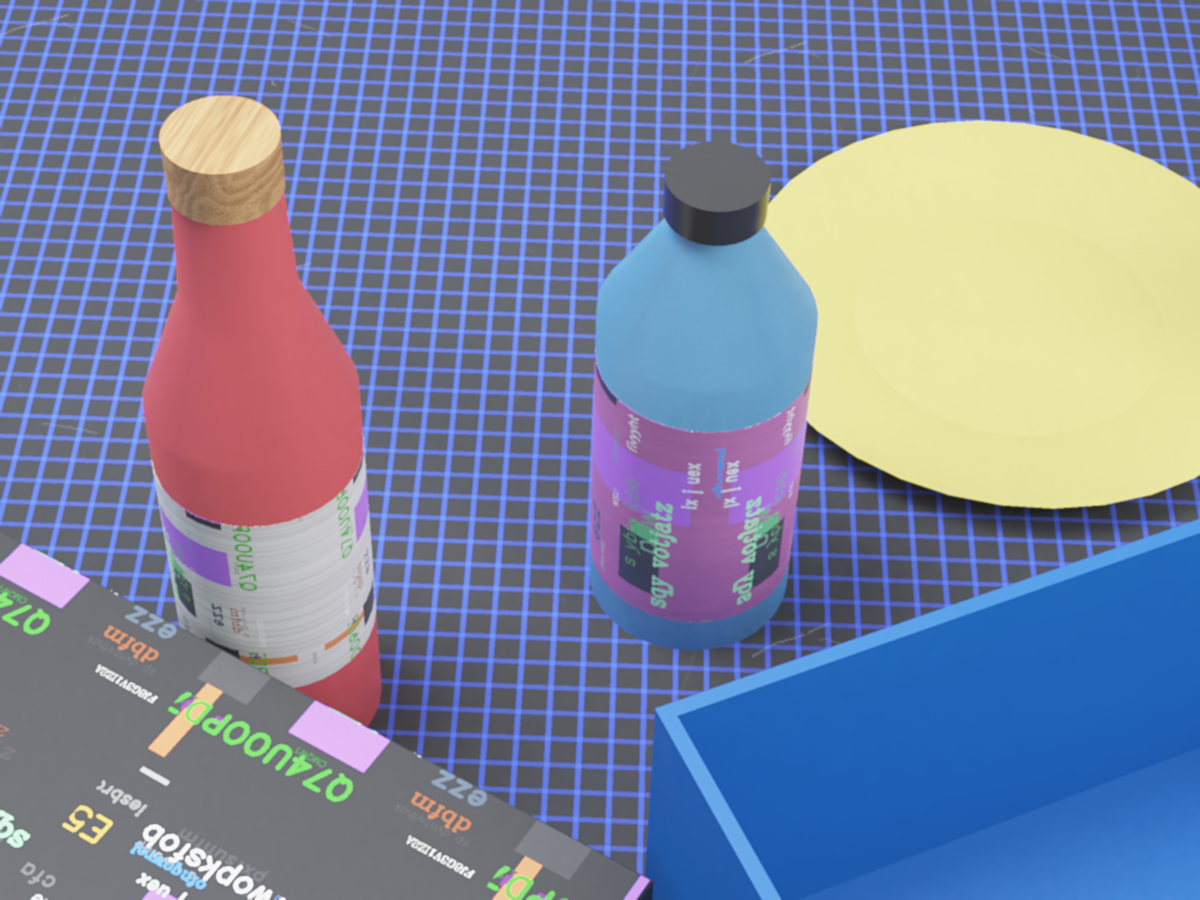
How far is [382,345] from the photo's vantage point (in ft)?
2.92

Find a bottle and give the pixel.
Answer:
(258, 425)

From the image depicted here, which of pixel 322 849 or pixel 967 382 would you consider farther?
pixel 967 382

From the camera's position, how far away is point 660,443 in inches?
28.77

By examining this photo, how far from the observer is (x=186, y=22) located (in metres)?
1.01

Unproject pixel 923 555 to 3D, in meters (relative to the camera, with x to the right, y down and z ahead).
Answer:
(0.109, 0.036, 0.829)

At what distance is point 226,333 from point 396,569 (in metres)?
0.19

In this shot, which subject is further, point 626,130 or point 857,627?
point 626,130

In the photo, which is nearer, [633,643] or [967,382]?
[633,643]

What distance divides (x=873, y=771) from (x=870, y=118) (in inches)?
14.27

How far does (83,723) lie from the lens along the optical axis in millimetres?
698

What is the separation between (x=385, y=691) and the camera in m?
0.79

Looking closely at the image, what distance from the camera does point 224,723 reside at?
27.51 inches

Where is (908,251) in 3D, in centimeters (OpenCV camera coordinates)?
(11.6, -7.5, 92.4)

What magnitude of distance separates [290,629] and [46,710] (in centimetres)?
7.3

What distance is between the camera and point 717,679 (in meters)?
0.79

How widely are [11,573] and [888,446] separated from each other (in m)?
0.30

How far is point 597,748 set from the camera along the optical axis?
773mm
